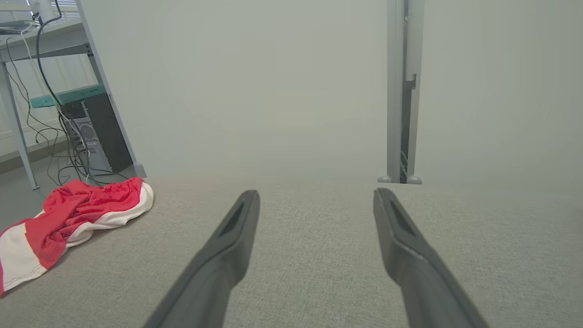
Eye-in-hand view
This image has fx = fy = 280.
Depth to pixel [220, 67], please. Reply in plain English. Along the camera's viewing axis, pixel [220, 67] is 32.7 inches out.
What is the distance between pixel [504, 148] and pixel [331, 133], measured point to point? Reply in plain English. The distance separating pixel [504, 148] and pixel [331, 133] is roughly 16.3 inches.
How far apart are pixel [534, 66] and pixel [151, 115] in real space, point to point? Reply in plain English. The distance of pixel [534, 66] from pixel [151, 115] is about 42.7 inches.
